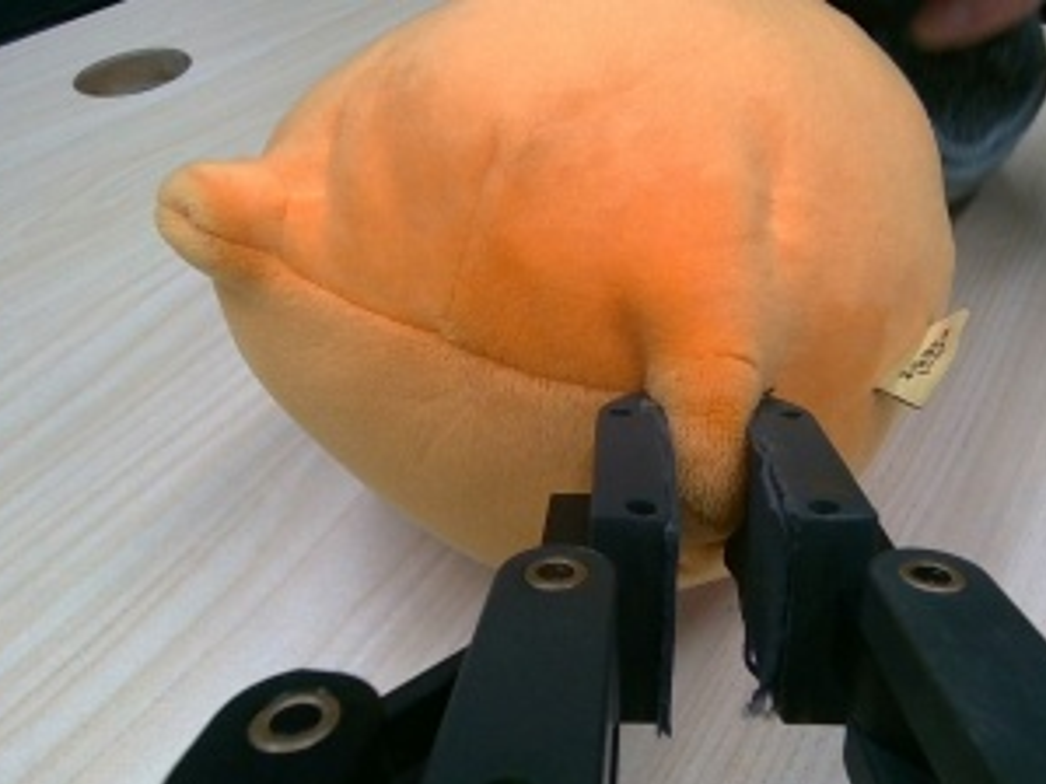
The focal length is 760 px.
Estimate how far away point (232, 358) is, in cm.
21.5
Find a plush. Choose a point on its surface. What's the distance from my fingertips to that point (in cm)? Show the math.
Where the fingertips would meet: pixel (698, 470), depth ≈ 11.4 cm
Plush: pixel (589, 229), depth ≈ 9.9 cm
Ahead = object depth - fingertip depth = 9.9 - 11.4 = -1.5 cm
Right of the fingertips ≈ -1.5 cm
Down from the fingertips ≈ -3.2 cm
Distance = √(ahead² + right² + down²) = √((-1.5)² + (-1.5)² + (-3.2)²) = 3.8 cm
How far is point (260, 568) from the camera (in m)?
0.169
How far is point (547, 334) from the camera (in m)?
0.098
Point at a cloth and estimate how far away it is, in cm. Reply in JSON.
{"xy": [988, 85], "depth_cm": 22.0}
